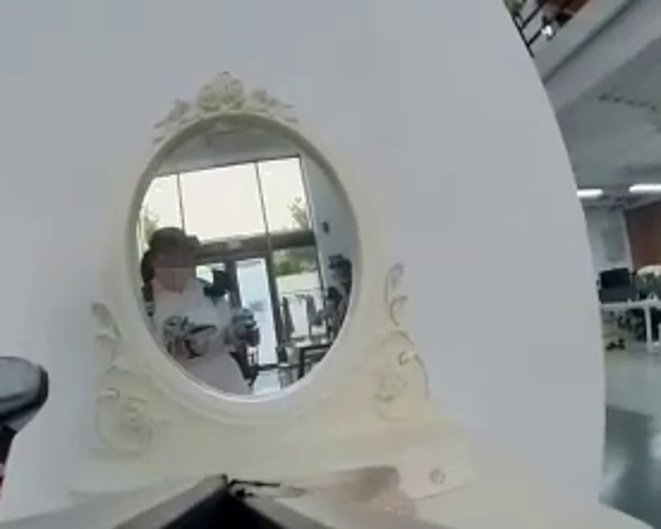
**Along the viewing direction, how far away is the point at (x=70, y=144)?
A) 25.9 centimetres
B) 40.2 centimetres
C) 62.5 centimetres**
C

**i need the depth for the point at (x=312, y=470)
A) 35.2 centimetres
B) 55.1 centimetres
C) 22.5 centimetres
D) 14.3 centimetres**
B

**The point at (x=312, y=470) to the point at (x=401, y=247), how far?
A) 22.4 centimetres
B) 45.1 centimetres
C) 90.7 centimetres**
B

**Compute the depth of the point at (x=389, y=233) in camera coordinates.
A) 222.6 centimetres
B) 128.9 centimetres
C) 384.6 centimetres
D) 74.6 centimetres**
D

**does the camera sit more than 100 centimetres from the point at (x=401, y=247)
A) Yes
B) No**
B

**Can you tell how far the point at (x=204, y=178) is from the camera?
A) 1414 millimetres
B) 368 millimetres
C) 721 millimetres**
C

